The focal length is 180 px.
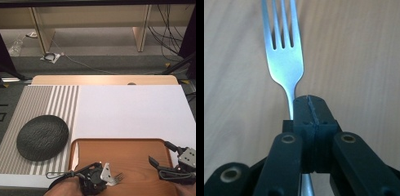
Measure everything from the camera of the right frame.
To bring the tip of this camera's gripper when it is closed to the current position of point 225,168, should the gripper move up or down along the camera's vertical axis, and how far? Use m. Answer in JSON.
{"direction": "down", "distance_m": 0.017}

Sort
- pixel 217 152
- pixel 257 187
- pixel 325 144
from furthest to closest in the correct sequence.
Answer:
pixel 217 152 > pixel 325 144 > pixel 257 187

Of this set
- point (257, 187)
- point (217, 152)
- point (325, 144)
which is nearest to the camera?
point (257, 187)

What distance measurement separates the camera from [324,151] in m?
0.077

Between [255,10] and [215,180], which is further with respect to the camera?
[255,10]

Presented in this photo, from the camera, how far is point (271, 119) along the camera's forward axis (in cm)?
11.5

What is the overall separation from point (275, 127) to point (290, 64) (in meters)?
0.043

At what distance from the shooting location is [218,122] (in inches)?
4.38

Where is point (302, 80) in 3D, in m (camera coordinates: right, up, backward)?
(0.000, 0.012, -0.119)

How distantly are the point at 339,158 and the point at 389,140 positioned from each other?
2.83 inches

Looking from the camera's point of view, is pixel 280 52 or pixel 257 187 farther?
pixel 280 52

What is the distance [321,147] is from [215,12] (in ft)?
0.378

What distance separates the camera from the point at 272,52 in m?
0.119

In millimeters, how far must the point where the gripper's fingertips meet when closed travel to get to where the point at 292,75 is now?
25

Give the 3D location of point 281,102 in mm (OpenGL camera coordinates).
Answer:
(-14, -3, -116)

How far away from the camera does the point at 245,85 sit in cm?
11.6

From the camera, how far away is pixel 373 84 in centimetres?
12.3

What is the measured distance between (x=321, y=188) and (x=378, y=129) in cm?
5.5

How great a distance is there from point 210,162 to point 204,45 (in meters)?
0.078

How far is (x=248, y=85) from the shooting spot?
116 millimetres

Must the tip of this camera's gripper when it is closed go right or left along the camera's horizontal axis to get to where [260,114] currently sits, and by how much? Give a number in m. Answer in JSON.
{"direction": "left", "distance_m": 0.031}

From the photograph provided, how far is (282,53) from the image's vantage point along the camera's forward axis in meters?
0.119

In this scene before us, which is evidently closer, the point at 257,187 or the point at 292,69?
the point at 257,187

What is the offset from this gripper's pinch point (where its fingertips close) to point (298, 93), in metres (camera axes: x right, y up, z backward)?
(-0.007, 0.009, -0.005)

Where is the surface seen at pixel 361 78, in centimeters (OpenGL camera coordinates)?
(4.1, 1.3, -12.3)

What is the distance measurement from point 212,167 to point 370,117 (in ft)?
0.351

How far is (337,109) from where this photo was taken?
0.391 ft
